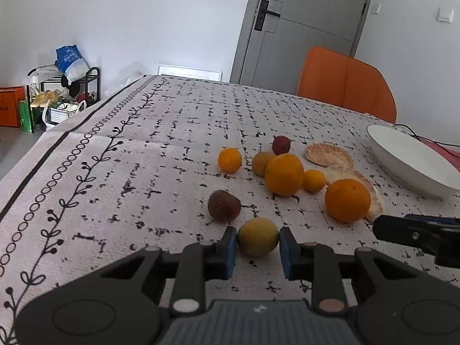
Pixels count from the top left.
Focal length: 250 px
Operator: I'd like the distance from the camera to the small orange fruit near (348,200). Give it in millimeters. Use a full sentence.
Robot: From the viewpoint of this photo, the small orange fruit near (348,200) is 207 mm away.
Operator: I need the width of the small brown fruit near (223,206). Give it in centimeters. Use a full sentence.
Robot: A grasp on the small brown fruit near (223,206) requires a jaw opening of about 2.5 cm.
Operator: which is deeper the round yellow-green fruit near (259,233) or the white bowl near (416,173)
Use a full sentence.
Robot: Seen from the camera, of the round yellow-green fruit near (259,233) and the white bowl near (416,173) the further one is the white bowl.
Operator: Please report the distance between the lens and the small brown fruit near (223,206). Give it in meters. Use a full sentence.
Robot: In camera coordinates, the small brown fruit near (223,206) has a depth of 0.181 m.
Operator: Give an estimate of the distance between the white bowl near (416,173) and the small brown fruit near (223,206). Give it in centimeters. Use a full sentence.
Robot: The segment joining the white bowl near (416,173) and the small brown fruit near (223,206) has a length of 26.0 cm.
